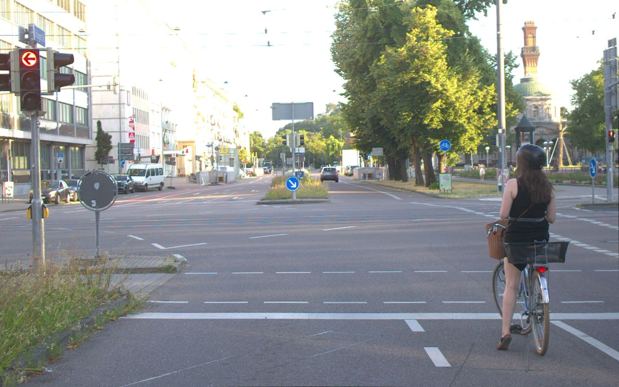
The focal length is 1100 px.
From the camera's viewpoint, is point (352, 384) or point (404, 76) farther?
point (404, 76)

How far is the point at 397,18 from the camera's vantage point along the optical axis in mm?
73532

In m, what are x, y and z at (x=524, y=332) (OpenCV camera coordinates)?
(1.87, 1.22, 9.53)

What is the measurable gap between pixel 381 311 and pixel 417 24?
2188 inches

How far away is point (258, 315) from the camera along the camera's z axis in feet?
38.6

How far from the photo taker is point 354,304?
12.9 m

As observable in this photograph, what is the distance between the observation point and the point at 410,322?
11.3 metres

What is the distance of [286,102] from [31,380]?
150 ft

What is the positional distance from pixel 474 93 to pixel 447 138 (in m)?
4.19

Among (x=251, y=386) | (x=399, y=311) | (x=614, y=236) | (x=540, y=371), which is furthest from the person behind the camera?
(x=614, y=236)

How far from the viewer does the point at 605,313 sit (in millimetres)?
12220

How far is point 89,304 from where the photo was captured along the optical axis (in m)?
10.2

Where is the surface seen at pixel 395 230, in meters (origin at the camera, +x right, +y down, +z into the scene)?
(2.12, 0.97, 26.69)

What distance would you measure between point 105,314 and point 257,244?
39.0 feet

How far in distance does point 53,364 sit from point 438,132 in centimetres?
6030

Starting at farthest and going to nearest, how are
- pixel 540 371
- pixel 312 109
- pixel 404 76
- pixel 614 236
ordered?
pixel 404 76 → pixel 312 109 → pixel 614 236 → pixel 540 371

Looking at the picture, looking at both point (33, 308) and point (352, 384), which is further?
point (33, 308)

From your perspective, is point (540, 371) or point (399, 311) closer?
point (540, 371)

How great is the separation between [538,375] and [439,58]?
57.4m

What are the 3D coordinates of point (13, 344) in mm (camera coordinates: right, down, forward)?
(-2151, 1129, 8091)

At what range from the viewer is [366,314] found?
12065 millimetres

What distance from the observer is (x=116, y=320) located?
10802mm

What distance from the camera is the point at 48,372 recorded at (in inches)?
315
